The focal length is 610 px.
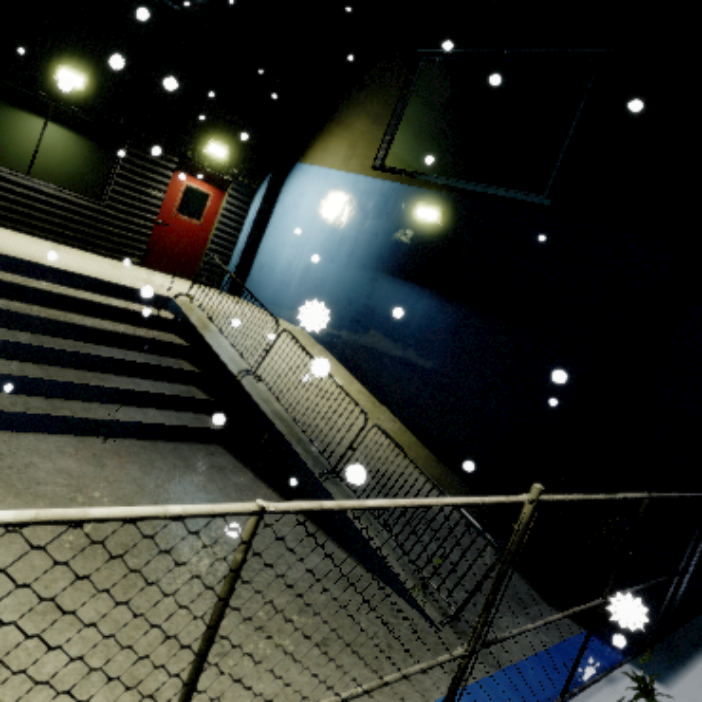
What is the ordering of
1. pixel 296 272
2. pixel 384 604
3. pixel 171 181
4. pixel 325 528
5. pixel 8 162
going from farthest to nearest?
pixel 296 272
pixel 171 181
pixel 8 162
pixel 325 528
pixel 384 604

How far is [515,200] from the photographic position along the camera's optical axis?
1044cm

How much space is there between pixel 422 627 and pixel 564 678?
5.01 feet

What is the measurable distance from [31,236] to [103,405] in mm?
4941

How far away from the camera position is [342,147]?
13.1m

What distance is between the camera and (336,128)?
43.7 feet

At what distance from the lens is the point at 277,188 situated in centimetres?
1410

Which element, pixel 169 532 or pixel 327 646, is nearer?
pixel 327 646

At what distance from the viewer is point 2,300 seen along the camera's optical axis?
7.68m

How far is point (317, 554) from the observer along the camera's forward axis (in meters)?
6.87

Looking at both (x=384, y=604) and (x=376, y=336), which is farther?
(x=376, y=336)

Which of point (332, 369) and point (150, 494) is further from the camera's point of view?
point (332, 369)

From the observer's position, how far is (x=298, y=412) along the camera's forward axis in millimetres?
8322

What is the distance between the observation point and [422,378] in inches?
436

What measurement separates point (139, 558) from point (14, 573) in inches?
43.4

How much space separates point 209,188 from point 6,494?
9.21 metres

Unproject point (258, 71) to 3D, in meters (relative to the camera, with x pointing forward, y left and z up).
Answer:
(12.65, 2.04, 6.17)

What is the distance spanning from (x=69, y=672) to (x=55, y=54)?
32.7 ft

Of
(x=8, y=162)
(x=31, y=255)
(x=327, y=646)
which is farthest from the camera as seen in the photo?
(x=8, y=162)

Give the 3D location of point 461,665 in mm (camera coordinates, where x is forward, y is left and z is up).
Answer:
(4092, -660, -1926)

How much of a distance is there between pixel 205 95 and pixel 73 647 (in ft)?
35.9

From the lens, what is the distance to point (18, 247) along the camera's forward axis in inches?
351

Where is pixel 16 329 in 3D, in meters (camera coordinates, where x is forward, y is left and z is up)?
(7.55, 4.40, 0.29)
